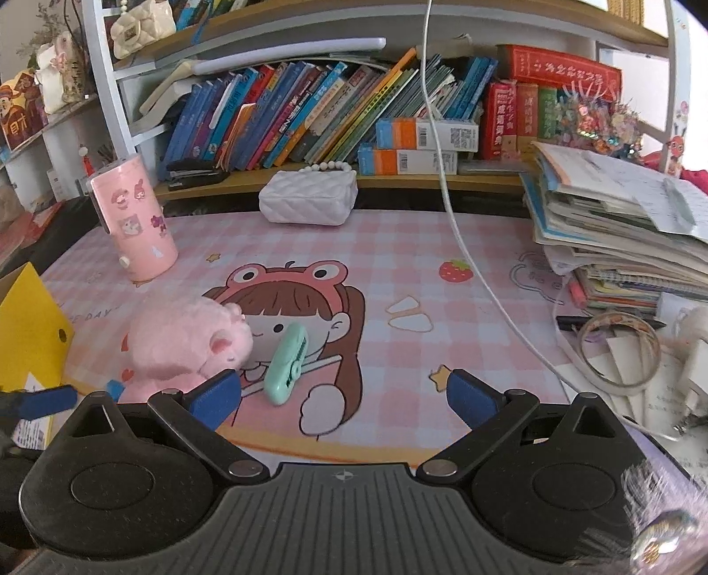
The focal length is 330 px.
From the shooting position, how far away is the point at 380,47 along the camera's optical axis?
386 millimetres

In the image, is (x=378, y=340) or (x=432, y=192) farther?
(x=432, y=192)

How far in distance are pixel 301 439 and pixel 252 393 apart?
60 millimetres

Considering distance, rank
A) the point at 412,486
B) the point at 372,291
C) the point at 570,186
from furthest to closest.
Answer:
1. the point at 372,291
2. the point at 570,186
3. the point at 412,486

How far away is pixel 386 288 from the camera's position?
33.1 cm

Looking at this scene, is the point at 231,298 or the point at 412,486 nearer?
the point at 412,486

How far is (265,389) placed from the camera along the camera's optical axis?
231 millimetres

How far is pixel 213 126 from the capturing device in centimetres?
51.2

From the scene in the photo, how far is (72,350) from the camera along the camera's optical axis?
1.001ft

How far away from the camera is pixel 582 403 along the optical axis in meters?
0.070

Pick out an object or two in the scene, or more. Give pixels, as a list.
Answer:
- tape ring (620, 350)
- white cable (464, 247)

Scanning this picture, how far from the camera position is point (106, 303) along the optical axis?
0.372 meters

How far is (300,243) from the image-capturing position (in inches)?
16.43

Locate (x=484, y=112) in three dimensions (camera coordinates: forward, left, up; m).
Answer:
(0.415, -0.218, 0.276)

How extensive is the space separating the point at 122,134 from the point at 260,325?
48.3 centimetres

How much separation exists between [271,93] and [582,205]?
0.478 m

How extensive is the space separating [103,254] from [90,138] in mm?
566

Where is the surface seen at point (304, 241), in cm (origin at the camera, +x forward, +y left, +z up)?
(41.9, 4.7, 6.7)
